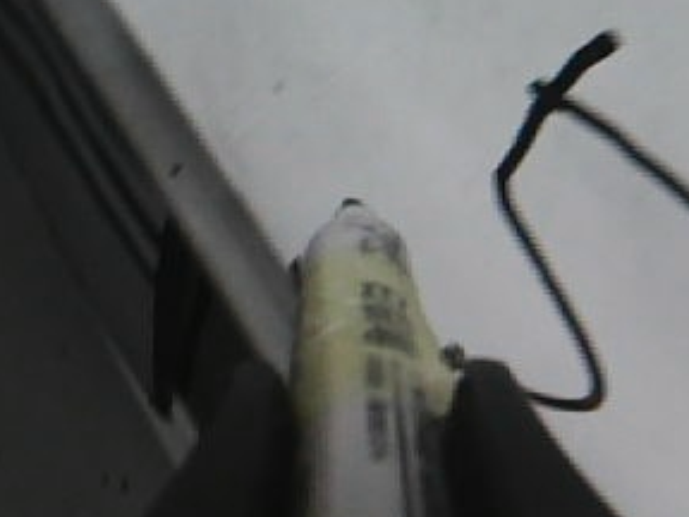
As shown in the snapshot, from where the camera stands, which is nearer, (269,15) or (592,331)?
(592,331)

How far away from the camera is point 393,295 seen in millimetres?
124

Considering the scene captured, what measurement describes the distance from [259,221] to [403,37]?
6.4 centimetres

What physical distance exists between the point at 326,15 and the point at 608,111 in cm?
8.4

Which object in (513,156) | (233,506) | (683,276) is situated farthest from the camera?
(513,156)

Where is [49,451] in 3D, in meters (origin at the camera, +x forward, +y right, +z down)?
(1.197, -0.291, 0.188)

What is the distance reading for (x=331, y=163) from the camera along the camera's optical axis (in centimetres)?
30.8

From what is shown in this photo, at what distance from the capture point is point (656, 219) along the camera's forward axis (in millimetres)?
263

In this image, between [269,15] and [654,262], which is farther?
[269,15]

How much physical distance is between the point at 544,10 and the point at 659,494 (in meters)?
0.114

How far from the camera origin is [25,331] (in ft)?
4.085

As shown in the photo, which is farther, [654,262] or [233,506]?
[654,262]

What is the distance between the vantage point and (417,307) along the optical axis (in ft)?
0.416

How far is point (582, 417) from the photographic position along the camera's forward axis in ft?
0.894

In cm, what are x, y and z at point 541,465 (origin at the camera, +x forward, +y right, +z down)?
(9.3, 1.5, 1.6)

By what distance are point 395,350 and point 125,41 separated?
9.94 inches

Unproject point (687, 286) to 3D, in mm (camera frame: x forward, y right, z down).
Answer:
(260, 76, 6)

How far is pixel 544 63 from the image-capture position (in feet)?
0.912

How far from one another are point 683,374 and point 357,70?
0.112 metres

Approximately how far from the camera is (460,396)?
0.105 metres

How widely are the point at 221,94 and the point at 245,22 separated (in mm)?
21

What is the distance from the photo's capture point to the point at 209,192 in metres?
0.325

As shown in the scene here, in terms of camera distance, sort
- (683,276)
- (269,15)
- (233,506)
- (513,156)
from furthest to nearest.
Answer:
(269,15)
(513,156)
(683,276)
(233,506)
